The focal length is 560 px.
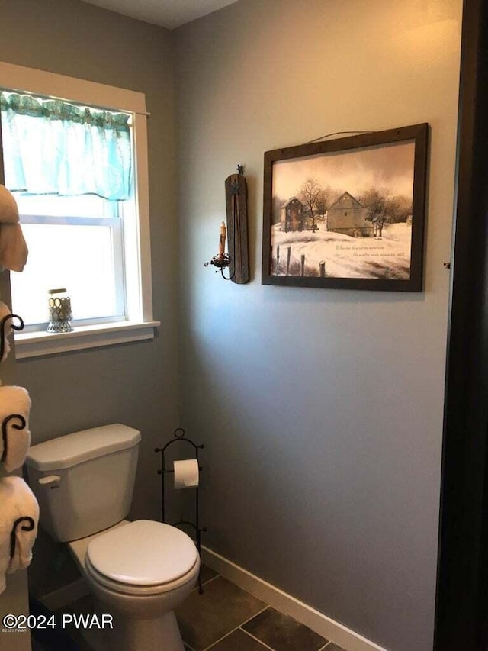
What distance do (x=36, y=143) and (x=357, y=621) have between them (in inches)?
86.4

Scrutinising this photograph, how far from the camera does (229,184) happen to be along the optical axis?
2330 mm

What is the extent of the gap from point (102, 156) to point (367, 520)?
1.79m

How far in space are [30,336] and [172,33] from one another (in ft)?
4.91

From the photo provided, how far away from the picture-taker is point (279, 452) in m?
2.31

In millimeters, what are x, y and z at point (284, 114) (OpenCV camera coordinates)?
(155, -803, 2125)

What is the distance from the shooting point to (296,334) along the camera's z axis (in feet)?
7.19

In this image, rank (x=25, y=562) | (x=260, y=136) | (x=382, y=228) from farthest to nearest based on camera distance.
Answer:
(x=260, y=136) → (x=382, y=228) → (x=25, y=562)

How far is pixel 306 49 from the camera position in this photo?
202 cm

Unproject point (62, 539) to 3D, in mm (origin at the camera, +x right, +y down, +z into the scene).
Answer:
(-692, 818, 2135)

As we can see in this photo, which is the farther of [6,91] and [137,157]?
[137,157]

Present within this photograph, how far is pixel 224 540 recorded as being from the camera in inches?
102

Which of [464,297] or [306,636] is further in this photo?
[306,636]

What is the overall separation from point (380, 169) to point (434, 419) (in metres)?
0.84

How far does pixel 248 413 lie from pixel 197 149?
1.19m

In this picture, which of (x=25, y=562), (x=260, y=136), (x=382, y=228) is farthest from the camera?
(x=260, y=136)

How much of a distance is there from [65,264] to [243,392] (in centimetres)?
94

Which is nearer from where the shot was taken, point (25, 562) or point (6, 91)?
point (25, 562)

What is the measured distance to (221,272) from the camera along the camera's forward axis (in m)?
2.44

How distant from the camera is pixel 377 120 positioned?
1.86 metres

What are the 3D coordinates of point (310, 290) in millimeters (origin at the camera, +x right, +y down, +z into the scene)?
(253, -133, 2117)

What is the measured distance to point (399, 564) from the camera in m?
1.95

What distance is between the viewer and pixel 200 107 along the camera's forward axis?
2.45 meters
